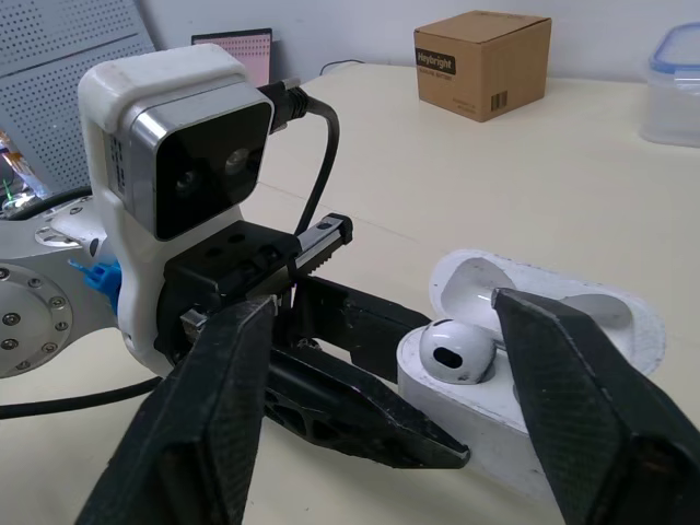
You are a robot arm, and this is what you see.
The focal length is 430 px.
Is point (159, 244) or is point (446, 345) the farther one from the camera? point (159, 244)
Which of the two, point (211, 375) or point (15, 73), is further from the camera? point (15, 73)
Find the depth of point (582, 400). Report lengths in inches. 2.5 in
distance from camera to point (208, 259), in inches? 5.7 in
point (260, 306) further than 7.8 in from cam nope
